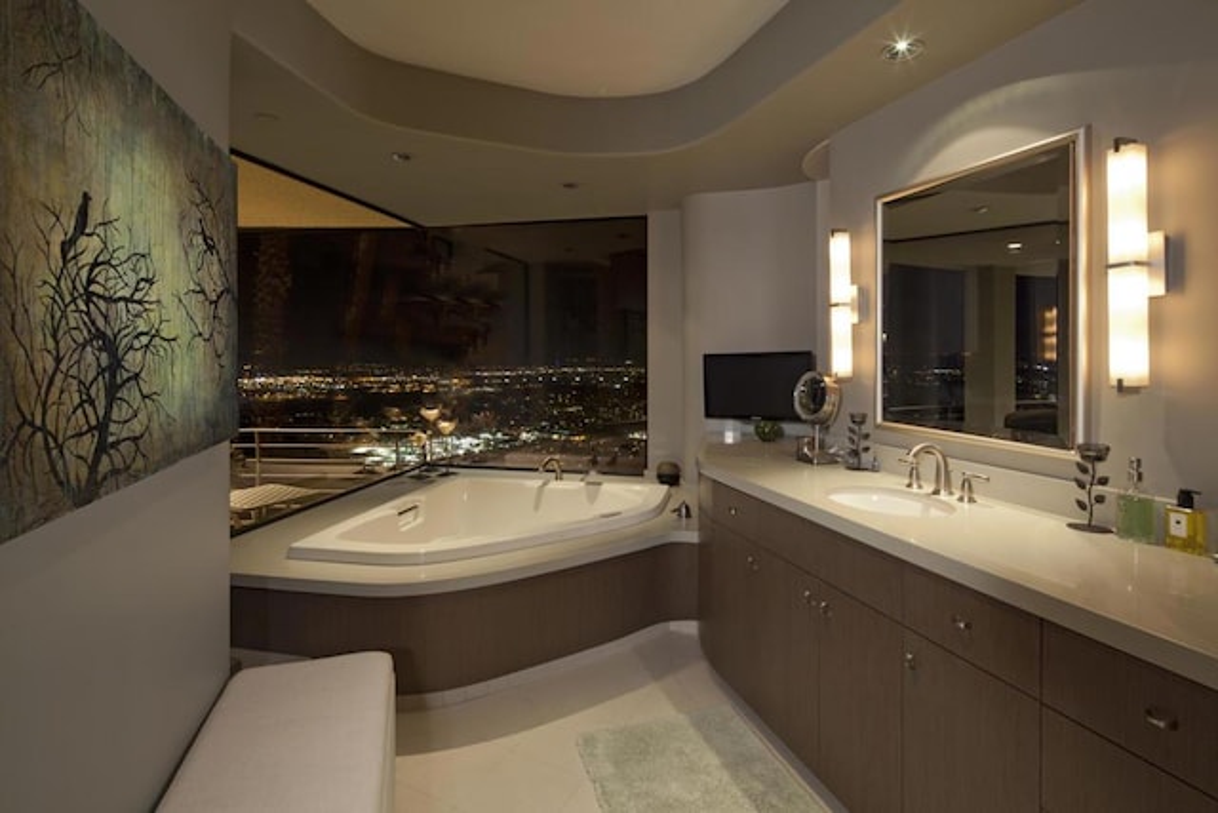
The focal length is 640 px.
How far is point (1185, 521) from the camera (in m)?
1.533
